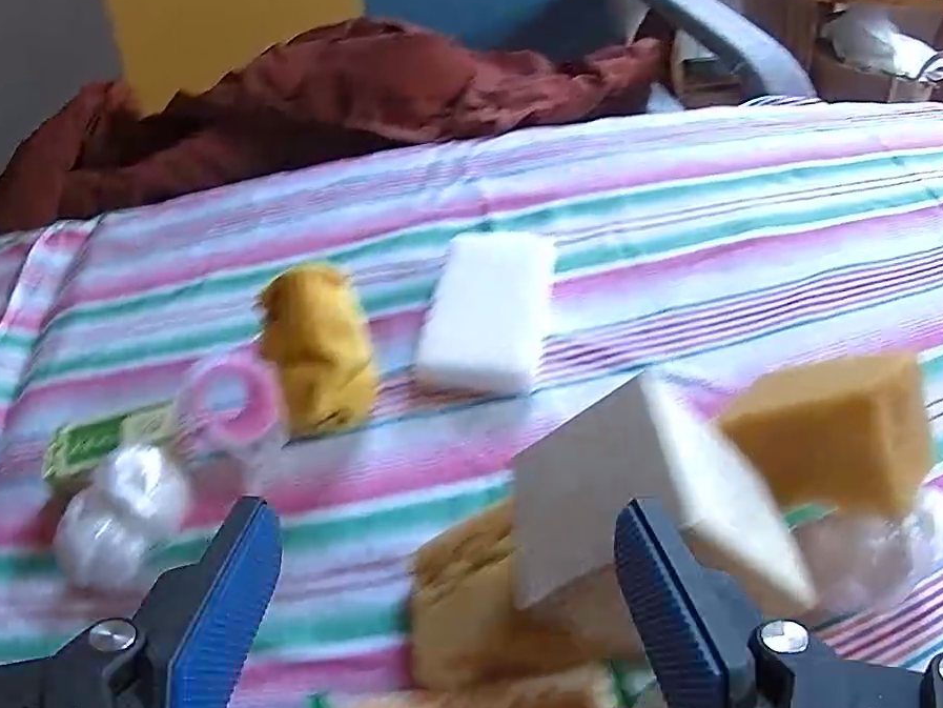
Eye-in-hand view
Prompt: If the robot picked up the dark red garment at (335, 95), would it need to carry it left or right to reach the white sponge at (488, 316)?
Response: right

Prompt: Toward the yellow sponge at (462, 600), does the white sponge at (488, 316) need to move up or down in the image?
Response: down

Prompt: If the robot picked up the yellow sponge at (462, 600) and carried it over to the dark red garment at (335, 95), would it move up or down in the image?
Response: up

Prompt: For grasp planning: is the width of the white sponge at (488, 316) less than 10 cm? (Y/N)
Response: Y

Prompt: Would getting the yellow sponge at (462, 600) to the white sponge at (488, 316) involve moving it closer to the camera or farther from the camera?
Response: farther

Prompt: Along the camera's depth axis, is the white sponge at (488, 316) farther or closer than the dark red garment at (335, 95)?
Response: closer

